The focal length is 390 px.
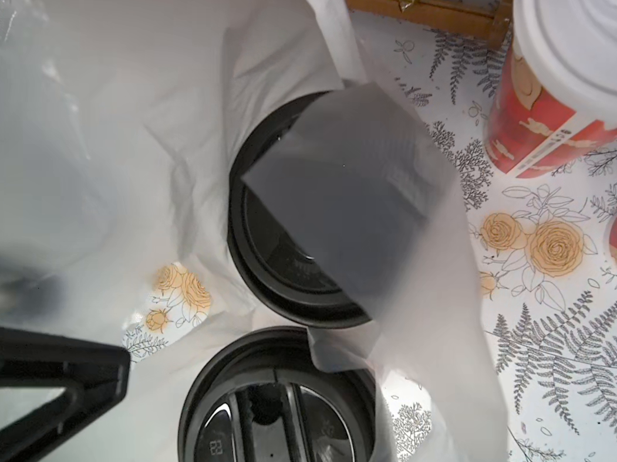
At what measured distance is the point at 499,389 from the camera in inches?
10.42

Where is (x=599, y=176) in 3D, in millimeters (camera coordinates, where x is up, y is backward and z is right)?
(37, -288, 218)

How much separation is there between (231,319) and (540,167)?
0.263m

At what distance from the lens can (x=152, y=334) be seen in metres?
0.364

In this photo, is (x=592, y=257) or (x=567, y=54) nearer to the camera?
(x=567, y=54)

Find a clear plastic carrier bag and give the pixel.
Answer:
[139,98]

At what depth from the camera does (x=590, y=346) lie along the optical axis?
0.910 feet

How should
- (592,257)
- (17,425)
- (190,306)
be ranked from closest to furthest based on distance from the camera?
(17,425) → (592,257) → (190,306)

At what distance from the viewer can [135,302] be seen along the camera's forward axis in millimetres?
372

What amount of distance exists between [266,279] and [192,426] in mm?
66

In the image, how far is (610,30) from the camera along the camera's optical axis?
0.134 meters

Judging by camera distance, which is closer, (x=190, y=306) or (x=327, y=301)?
(x=327, y=301)

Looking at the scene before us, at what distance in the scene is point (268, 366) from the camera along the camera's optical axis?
0.156m

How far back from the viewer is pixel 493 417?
9.96 inches

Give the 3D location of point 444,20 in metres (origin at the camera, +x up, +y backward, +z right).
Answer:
(0.145, -0.305, 0.103)

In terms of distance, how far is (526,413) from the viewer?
0.283m

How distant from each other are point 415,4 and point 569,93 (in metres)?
0.189

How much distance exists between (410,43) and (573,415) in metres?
0.299
